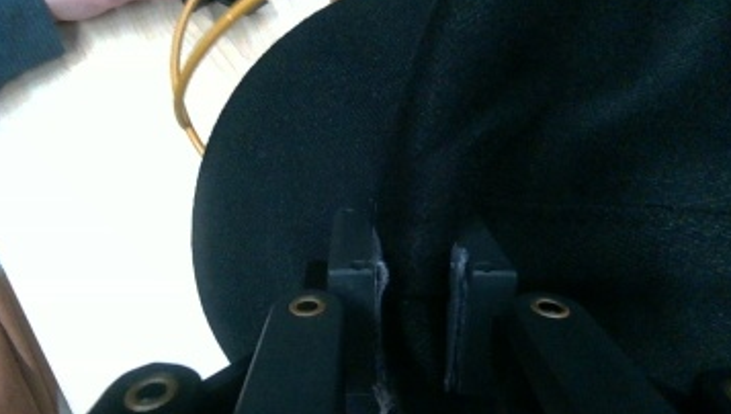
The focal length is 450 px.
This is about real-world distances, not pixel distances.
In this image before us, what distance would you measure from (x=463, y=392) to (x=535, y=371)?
0.024m

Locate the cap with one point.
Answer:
(590, 128)

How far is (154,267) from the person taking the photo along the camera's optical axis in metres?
0.372

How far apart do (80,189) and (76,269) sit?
0.068 meters

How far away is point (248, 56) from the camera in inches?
15.92

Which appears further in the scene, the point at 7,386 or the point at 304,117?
the point at 7,386

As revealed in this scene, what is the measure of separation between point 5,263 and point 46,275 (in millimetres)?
35

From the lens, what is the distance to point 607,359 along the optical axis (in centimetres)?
6.0

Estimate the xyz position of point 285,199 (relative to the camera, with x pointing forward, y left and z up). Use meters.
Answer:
(0.137, 0.025, 0.002)

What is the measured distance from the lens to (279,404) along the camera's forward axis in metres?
0.054

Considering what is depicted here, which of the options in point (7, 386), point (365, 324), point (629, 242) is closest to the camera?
point (365, 324)

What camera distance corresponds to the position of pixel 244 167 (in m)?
0.139

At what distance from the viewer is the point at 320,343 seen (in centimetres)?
6.6

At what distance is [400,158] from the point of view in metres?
0.102

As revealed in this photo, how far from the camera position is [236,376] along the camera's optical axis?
0.228ft

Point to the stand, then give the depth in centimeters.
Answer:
[195,54], 38.5 centimeters

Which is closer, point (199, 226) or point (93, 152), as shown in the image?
point (199, 226)

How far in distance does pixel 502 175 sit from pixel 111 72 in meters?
0.395

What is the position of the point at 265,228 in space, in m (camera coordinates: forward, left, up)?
(0.140, 0.032, -0.007)
